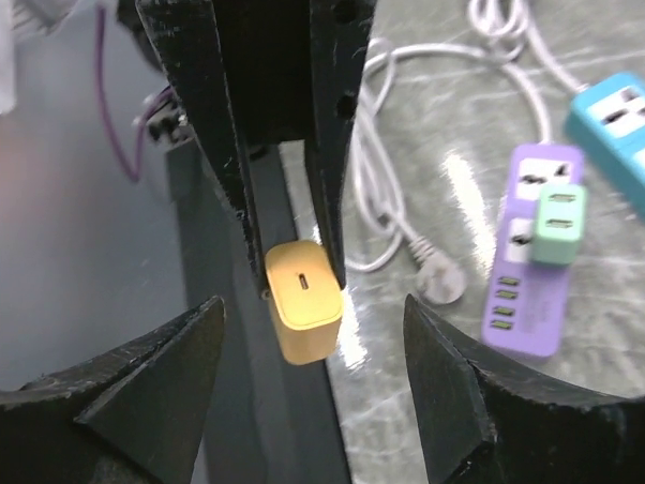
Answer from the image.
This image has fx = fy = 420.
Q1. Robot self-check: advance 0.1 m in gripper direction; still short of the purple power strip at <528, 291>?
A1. no

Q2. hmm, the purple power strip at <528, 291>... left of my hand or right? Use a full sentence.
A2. Aligning the TCP with the purple power strip at <528, 291> requires a shift to the right.

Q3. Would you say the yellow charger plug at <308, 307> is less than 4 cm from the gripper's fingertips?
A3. yes

